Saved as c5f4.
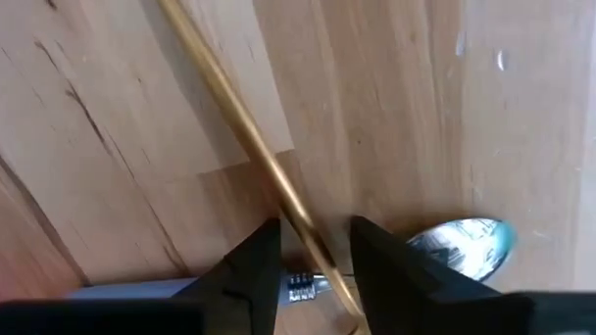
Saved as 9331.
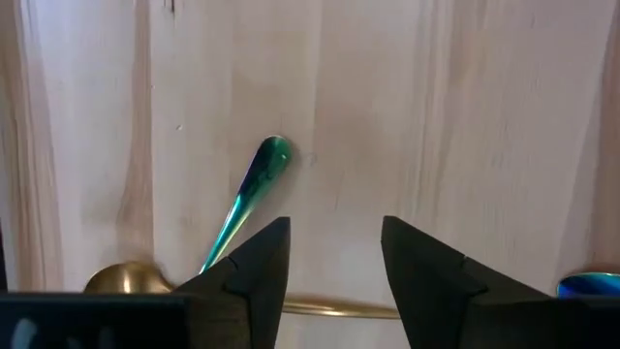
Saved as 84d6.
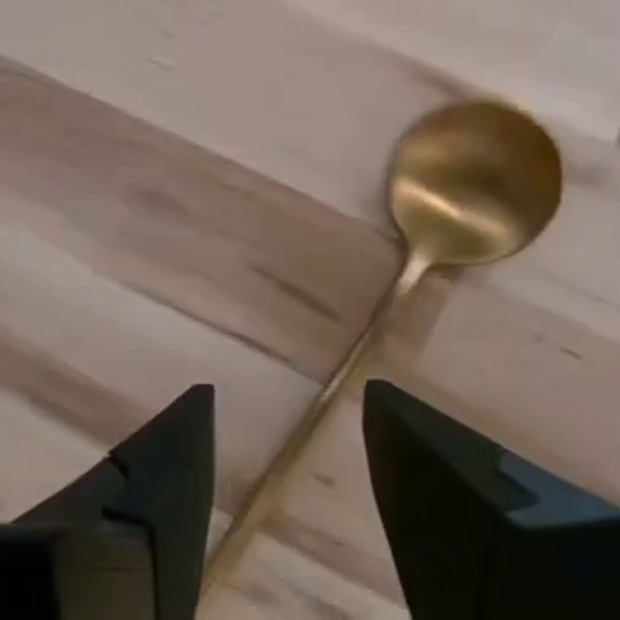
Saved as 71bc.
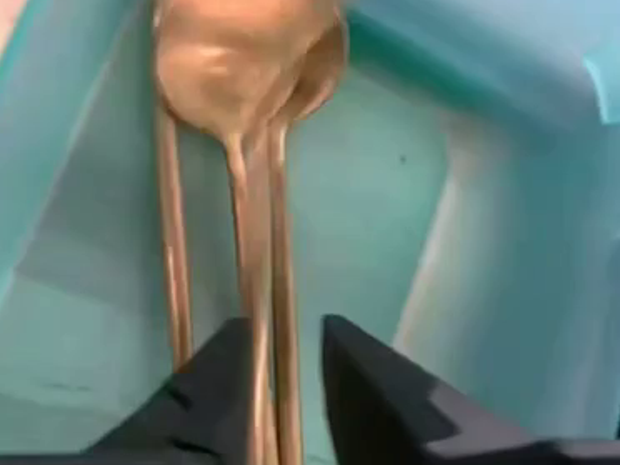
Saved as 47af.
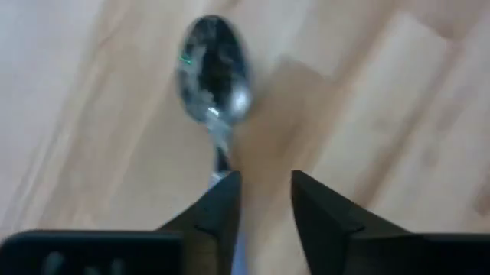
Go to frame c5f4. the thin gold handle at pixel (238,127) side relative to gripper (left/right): Left
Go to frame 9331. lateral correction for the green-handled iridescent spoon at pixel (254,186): Left
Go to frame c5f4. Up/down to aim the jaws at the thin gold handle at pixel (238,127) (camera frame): Up
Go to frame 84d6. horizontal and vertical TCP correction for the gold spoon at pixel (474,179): Right 4.4cm, up 3.9cm
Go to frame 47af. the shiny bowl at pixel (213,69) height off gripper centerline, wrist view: Up 4.8cm
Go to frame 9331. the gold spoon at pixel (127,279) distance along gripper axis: 4.7cm
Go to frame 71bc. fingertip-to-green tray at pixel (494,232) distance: 9.8cm
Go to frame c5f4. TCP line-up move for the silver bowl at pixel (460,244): Right 4.6cm, down 0.1cm
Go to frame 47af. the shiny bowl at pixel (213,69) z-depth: 10.5cm
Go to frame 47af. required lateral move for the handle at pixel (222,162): Left
